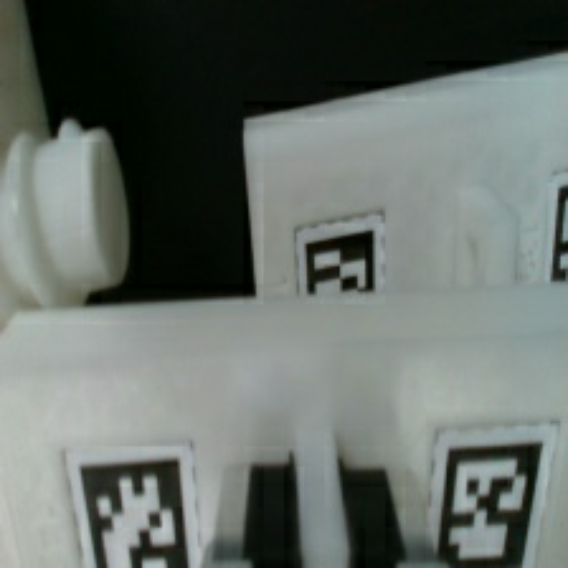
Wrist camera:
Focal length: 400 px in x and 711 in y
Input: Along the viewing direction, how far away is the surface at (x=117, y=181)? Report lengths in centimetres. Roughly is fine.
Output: 9 cm
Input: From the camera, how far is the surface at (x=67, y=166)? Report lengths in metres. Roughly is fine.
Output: 0.08 m
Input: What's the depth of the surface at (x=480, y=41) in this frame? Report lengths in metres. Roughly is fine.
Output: 0.12 m
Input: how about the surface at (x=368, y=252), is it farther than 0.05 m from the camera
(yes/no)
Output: Yes
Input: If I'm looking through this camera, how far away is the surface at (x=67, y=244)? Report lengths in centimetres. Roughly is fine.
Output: 8 cm
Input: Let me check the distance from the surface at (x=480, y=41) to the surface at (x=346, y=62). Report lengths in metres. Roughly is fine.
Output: 0.04 m
